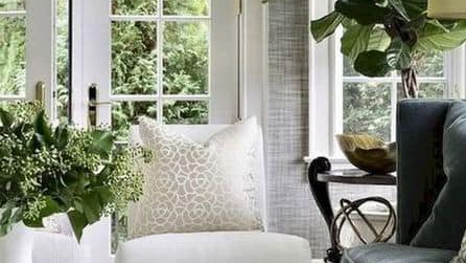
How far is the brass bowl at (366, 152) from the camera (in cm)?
423.8
